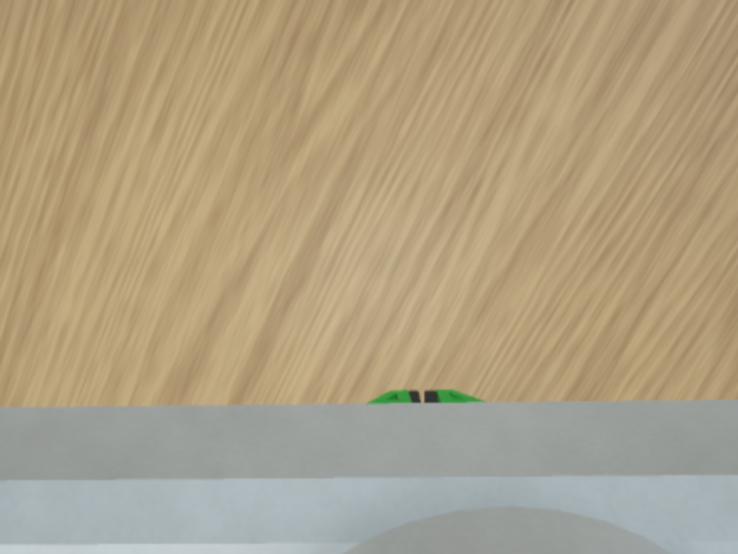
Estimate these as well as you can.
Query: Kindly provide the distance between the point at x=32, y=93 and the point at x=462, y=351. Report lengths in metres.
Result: 0.164 metres.
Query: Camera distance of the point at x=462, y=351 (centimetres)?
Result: 24.9 centimetres.
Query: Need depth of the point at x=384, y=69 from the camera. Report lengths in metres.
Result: 0.225 metres.
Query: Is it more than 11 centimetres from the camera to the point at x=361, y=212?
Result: Yes.
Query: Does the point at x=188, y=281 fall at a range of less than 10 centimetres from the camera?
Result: No.
